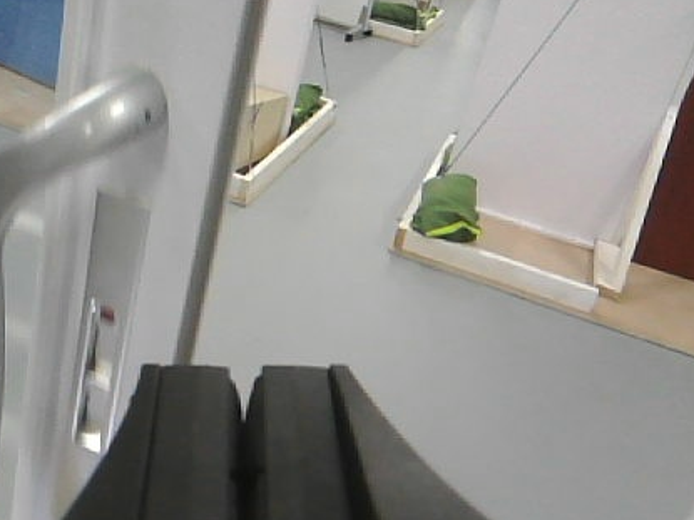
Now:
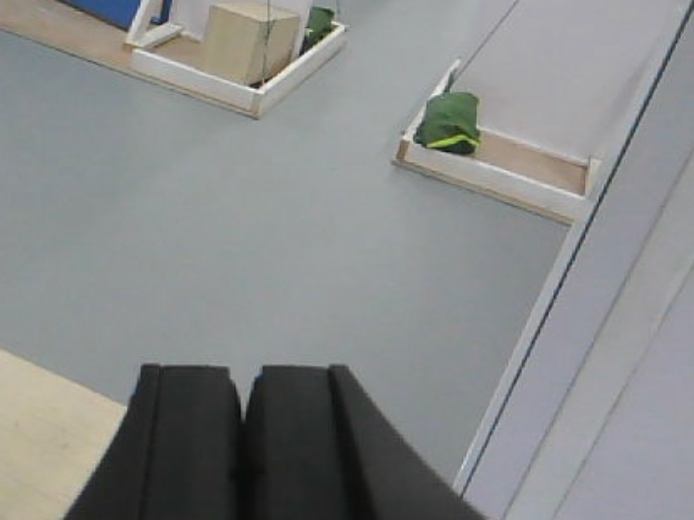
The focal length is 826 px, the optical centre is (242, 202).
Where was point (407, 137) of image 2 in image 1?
[403, 225]
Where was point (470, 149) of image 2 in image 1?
[471, 237]
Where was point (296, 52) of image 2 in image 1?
[284, 133]
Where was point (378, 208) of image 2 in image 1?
[377, 305]
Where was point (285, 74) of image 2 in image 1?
[272, 157]
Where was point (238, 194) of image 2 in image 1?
[221, 294]
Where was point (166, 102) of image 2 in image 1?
hidden
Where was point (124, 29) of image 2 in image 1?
hidden
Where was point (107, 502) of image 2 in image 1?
on the gripper
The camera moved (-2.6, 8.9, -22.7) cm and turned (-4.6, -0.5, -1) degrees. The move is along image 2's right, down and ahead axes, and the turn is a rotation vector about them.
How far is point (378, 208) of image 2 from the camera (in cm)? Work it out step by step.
Same point in image 1: (377, 305)
Lens distortion: small
With the camera's turn undone = (377, 305) rotated by (4.6, 0.5, 1) degrees = (382, 241)
Parallax in y = 241 - 208 = 33 px
Pixels from centre = 241 - 202 = 39 px
Depth = (focal length * move down - pixels from centre * move ahead) / parallax = (826 * 8.9 - 39 * (-22.7)) / 33 = (7351.4 - (-885.3)) / 33 = 8236.7 / 33 = 249.6 cm
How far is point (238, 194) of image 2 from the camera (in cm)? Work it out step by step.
Same point in image 1: (221, 294)
Lens distortion: small
With the camera's turn undone = (221, 294) rotated by (4.6, 0.5, 1) degrees = (227, 227)
Parallax in y = 227 - 194 = 33 px
Pixels from centre = 227 - 202 = 25 px
Depth = (focal length * move down - pixels from centre * move ahead) / parallax = (826 * 8.9 - 25 * (-22.7)) / 33 = (7351.4 - (-567.5)) / 33 = 7918.9 / 33 = 240.0 cm
